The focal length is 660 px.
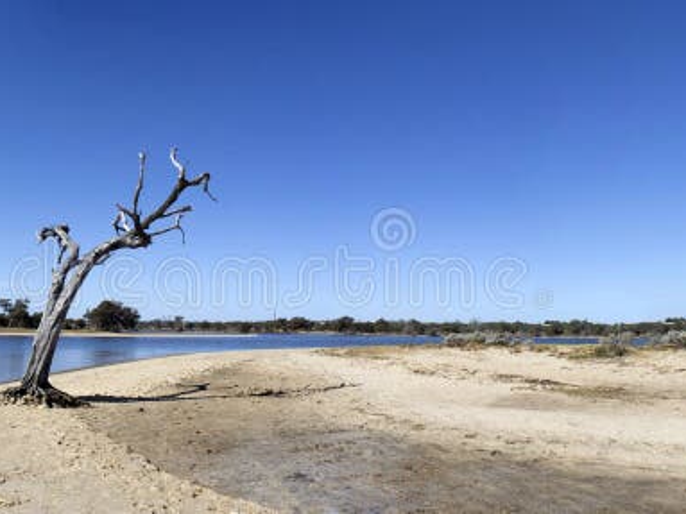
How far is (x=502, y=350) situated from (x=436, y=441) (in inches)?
1184

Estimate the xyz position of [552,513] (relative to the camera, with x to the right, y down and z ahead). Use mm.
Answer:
(2287, 2840, 7599)

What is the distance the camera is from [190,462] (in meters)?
10.0

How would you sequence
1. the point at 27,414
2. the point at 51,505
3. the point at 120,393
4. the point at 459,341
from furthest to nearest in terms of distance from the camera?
the point at 459,341
the point at 120,393
the point at 27,414
the point at 51,505

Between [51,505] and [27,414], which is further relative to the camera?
[27,414]

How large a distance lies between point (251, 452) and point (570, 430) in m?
6.13

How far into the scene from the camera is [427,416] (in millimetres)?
15152

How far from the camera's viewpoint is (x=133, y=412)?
615 inches

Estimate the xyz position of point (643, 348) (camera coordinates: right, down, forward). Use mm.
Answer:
(15392, 4737, 35960)

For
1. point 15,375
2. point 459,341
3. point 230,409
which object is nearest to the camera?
point 230,409

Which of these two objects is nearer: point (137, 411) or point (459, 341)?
point (137, 411)

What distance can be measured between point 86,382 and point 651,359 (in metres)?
23.4

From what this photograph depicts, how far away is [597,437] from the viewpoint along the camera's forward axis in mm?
12267

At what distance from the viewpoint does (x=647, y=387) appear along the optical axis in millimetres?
20299

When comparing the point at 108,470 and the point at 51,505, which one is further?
the point at 108,470

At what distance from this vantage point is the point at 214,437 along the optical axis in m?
12.4

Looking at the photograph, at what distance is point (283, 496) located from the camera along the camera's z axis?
818 centimetres

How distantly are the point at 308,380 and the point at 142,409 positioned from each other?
9.23m

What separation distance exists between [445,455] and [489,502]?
2882mm

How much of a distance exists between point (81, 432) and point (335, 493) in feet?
20.4

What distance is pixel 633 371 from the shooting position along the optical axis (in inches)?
982

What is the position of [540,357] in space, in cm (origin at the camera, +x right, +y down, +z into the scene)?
(932, 483, 3291)

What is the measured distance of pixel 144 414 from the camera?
15386 millimetres
